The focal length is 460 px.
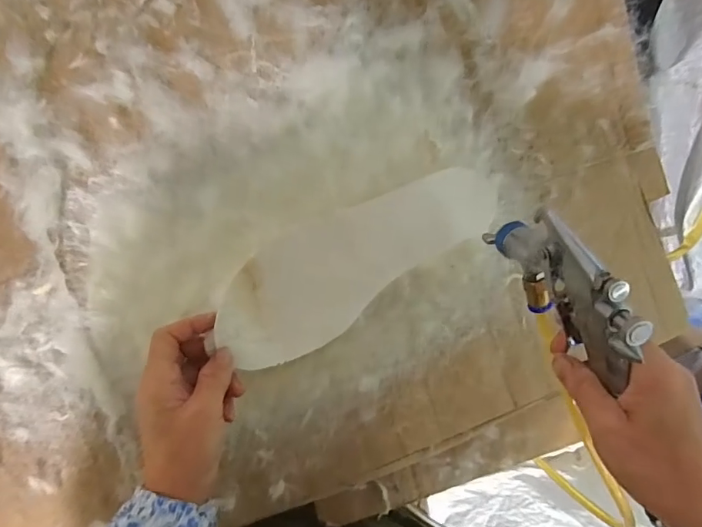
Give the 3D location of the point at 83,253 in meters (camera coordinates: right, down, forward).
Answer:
(-0.213, -0.008, 0.371)

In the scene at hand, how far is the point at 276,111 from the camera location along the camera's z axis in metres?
0.408

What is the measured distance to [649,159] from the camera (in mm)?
514

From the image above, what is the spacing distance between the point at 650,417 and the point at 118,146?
41.5 cm

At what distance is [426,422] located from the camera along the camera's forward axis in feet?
1.350

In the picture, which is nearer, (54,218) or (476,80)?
(54,218)

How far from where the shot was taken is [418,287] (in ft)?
1.371

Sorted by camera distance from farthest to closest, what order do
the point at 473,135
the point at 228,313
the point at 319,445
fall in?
the point at 473,135 → the point at 319,445 → the point at 228,313

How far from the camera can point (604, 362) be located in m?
0.278

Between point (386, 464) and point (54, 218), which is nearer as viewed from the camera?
point (54, 218)

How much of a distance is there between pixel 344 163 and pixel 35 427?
348mm

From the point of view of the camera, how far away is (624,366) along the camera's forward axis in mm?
269

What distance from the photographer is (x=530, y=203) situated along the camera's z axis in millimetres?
448

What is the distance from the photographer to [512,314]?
0.434 meters

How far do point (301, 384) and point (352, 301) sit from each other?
3.28 inches

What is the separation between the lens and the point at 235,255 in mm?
386

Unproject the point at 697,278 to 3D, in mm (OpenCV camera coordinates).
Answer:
(421, 18, 565)

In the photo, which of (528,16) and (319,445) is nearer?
(319,445)

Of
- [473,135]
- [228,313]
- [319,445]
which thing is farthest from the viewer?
[473,135]

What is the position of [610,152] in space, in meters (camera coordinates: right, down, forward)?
(0.264, -0.113, 0.473)

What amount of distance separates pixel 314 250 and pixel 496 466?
0.271 m

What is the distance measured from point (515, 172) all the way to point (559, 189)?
53 millimetres

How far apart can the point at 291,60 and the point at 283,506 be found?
0.378 metres
